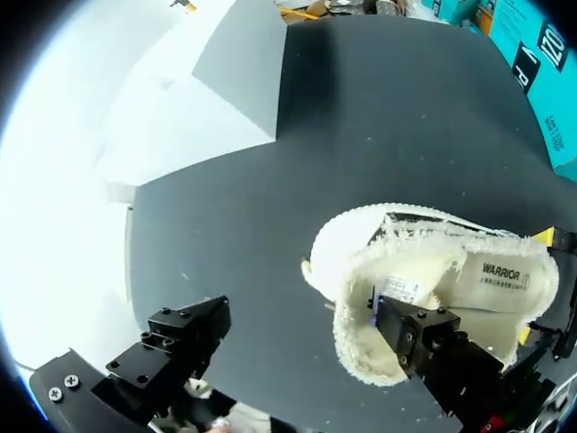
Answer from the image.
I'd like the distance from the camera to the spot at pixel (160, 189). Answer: 34.0 centimetres.
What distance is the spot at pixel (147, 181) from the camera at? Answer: 36.6 centimetres.
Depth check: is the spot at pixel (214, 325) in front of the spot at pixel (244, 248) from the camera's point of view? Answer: Yes.
